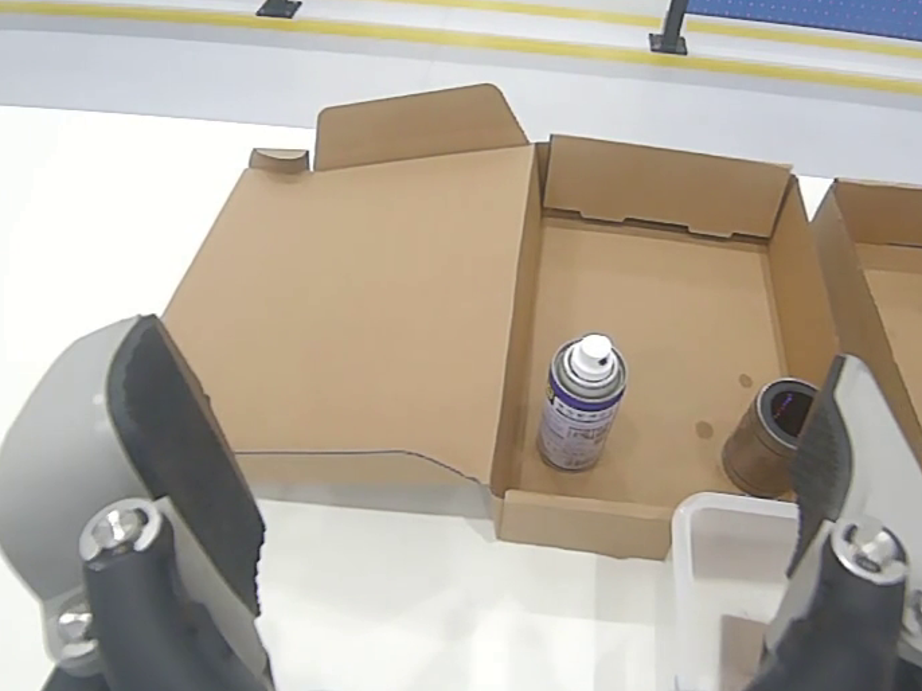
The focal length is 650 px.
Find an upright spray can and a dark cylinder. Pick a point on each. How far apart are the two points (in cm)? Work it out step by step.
Upright spray can: at (582, 403), depth ≈ 35.7 cm
Dark cylinder: at (766, 437), depth ≈ 38.0 cm
Gap across the image ≈ 11.5 cm
Depth gap = 38.0 − 35.7 = 2.3 cm
Total distance = √(gap across the image² + depth gap²) = √(11.5² + 2.3²) = 11.7 cm
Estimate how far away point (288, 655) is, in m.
0.35
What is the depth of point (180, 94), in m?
2.05
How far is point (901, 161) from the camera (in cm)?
201.6
